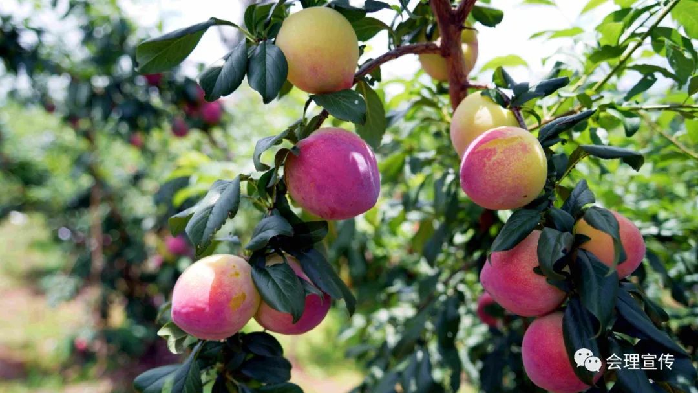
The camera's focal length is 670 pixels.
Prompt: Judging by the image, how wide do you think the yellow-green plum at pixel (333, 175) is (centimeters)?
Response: Best guess: 5.4cm.

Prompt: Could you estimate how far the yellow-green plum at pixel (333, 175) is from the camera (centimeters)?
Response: I'd say 36.3cm.

